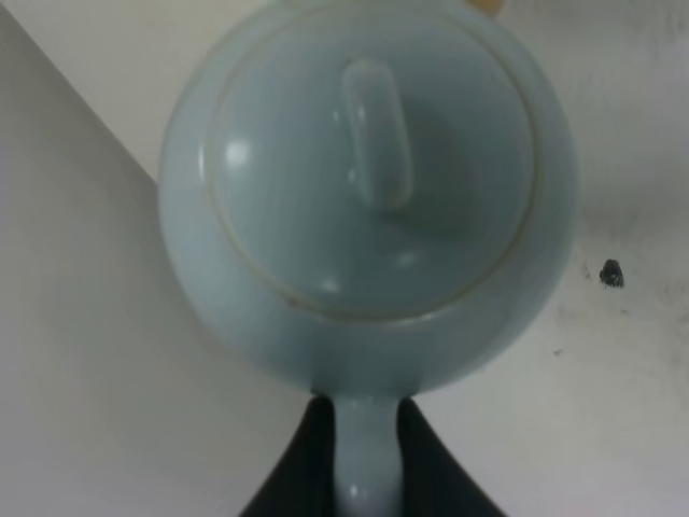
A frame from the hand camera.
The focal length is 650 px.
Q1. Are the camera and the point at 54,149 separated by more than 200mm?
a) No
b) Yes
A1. b) Yes

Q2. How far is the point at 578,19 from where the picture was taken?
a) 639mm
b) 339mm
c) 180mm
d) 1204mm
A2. c) 180mm

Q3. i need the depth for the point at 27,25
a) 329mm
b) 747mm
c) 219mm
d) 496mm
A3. a) 329mm

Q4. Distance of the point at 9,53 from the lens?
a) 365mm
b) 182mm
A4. a) 365mm

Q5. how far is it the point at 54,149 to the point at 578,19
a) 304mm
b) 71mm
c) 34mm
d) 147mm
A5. a) 304mm

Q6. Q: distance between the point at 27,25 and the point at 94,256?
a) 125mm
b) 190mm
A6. a) 125mm

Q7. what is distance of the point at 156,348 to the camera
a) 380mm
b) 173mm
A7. a) 380mm

